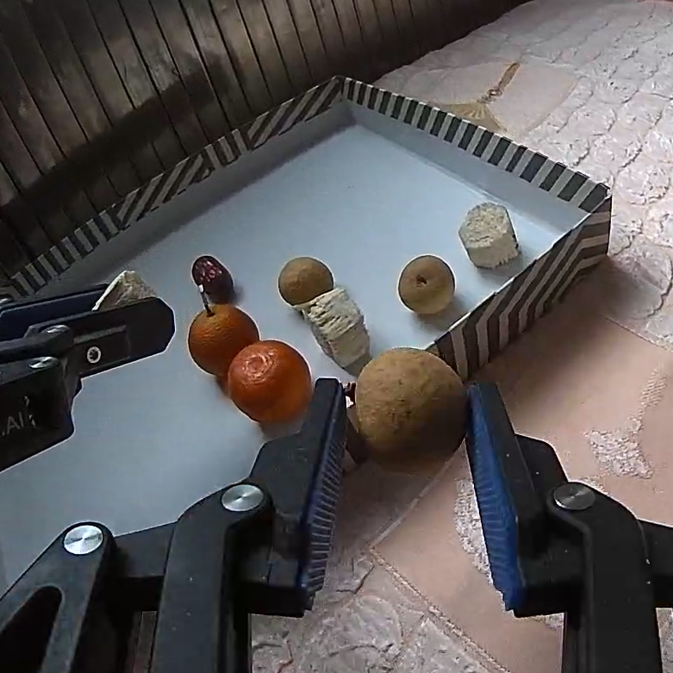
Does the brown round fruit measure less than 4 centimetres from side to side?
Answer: Yes.
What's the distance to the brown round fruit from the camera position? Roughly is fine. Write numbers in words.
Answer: Eleven centimetres.
